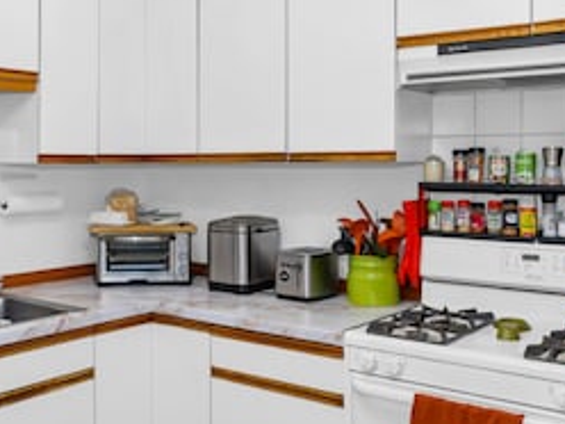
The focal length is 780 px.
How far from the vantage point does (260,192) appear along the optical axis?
10.8 feet

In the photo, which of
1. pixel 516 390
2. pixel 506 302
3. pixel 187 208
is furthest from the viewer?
pixel 187 208

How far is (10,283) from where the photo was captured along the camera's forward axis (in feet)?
9.70

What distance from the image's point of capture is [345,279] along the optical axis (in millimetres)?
3011

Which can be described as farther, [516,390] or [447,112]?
[447,112]

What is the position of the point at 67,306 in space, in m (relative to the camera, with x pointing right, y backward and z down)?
(-0.75, -2.63, 0.33)

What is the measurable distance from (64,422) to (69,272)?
91 centimetres

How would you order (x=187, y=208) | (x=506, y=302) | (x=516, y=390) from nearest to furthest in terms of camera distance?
(x=516, y=390)
(x=506, y=302)
(x=187, y=208)

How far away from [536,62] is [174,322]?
141 cm

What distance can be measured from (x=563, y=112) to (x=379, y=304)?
2.78 feet

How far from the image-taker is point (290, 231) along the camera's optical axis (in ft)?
10.6

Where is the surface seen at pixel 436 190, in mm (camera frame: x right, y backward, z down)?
(492, -2763, -77)

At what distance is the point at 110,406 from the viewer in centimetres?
263

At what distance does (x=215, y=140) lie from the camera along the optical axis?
305 cm

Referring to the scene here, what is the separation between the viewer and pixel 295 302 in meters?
2.83

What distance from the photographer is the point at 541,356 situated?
2137 millimetres

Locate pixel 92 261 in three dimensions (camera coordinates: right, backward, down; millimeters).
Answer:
(-847, -3376, 219)

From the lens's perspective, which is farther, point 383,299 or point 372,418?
point 383,299

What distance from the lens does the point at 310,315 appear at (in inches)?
103

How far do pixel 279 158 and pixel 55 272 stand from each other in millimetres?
1073

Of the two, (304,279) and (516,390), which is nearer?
(516,390)

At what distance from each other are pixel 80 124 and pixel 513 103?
153 cm

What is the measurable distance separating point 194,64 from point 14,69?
2.49 feet
